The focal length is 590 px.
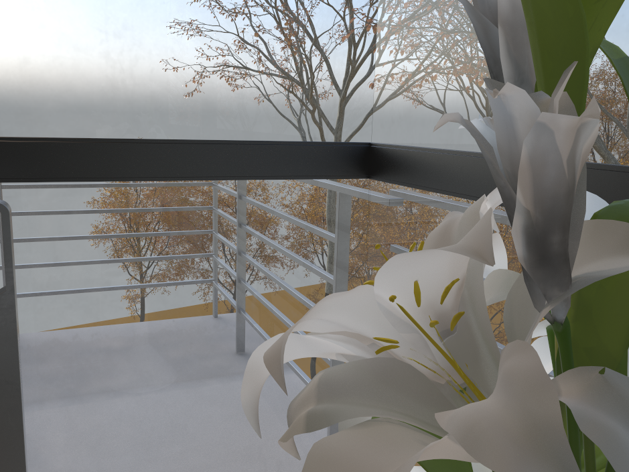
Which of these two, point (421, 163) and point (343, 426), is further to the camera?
point (421, 163)

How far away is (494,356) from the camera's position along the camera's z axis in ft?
1.04

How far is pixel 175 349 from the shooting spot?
6.71 m

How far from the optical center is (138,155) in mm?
1314

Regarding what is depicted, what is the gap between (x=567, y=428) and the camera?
30cm

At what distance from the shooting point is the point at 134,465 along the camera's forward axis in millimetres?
5580

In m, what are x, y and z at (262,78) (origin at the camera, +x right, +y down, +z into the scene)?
(-0.36, -1.09, 4.09)

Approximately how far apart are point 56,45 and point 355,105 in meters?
1.98

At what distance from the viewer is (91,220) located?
3628mm

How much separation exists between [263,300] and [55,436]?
263 centimetres

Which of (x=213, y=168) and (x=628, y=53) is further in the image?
(x=628, y=53)

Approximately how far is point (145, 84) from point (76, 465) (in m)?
3.72

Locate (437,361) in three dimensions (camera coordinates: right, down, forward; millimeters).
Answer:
(69, 70, 334)

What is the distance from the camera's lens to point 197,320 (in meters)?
7.43

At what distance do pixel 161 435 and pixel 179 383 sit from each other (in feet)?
2.35

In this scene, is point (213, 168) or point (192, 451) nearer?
point (213, 168)

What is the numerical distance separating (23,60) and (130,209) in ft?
12.6

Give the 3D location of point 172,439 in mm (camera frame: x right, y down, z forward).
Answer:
(-1392, 1992, 5805)

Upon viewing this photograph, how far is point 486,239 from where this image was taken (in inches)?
10.4

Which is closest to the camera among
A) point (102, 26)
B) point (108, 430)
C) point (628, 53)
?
point (628, 53)

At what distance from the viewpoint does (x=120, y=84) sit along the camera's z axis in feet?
11.8

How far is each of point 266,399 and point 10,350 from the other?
585 cm

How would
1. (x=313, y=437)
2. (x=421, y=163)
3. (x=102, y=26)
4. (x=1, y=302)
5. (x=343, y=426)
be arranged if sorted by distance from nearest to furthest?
(x=343, y=426)
(x=1, y=302)
(x=421, y=163)
(x=102, y=26)
(x=313, y=437)
